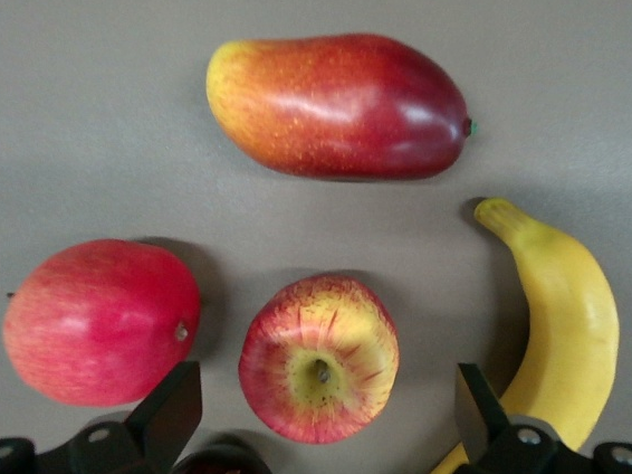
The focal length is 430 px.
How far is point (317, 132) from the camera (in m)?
0.179
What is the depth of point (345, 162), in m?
0.187
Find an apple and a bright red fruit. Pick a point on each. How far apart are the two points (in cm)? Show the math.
Apple: at (319, 359), depth ≈ 18.8 cm
Bright red fruit: at (101, 321), depth ≈ 17.3 cm
Gap across the image ≈ 8.9 cm
Depth gap = 18.8 − 17.3 = 1.5 cm
Straight-line distance = √(gap across the image² + depth gap²) = √(8.9² + 1.5²) = 9.0 cm
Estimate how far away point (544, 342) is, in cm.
21.3
